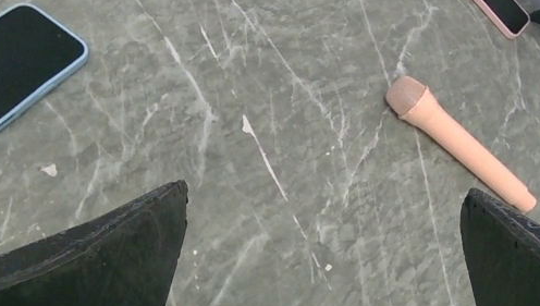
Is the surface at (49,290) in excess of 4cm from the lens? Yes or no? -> yes
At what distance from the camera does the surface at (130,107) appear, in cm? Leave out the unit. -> 45.9
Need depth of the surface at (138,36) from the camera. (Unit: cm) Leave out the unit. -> 49.0
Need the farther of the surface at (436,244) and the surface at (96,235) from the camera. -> surface at (436,244)
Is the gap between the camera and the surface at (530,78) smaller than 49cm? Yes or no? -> no
